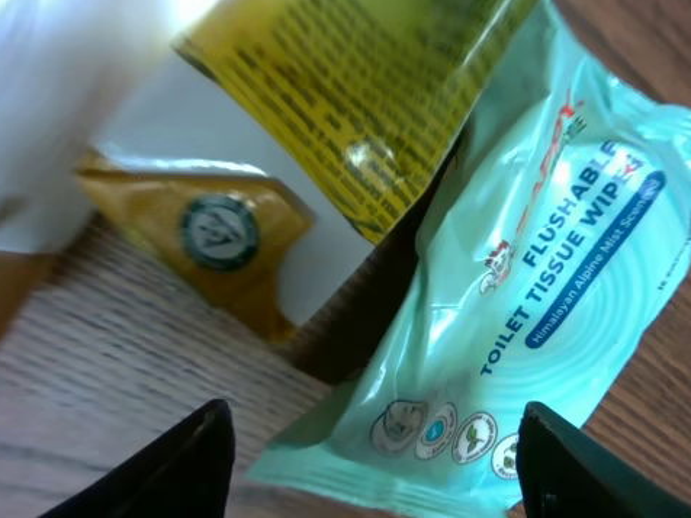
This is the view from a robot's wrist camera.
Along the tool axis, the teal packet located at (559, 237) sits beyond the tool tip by 0.025 metres.
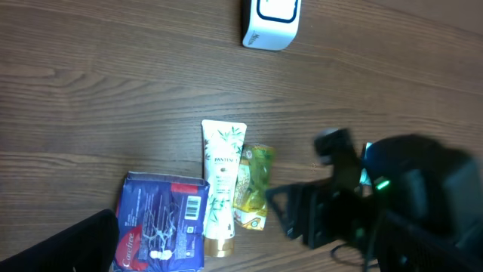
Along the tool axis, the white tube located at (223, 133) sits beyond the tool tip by 0.302 metres.
